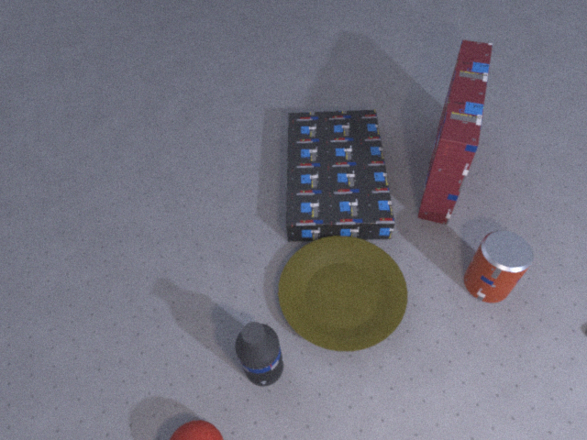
Prompt: The bottle located at (260, 354) is how far from the camera?
Response: ~56.6cm.

Prompt: Estimate the distance from the camera to point (294, 80).
Response: ~110.0cm.

Prompt: How far back from the lens is the box located at (457, 132)?
Response: ~66.4cm.

Prompt: does the plate located at (342, 293) sit further than 170cm away from the lens
Answer yes or no.
Response: No.

Prompt: What's the distance to point (68, 223) from the camera position?
Response: ~85.6cm.

Prompt: I need to know: is point (372, 249) over 110cm from the camera? Answer yes or no.
Response: No.

Prompt: Point (4, 215) vs point (496, 296), which is nearer the lens?
Response: Point (496, 296).

Prompt: What's the camera depth reading for point (46, 27)?
Response: ~132.8cm.

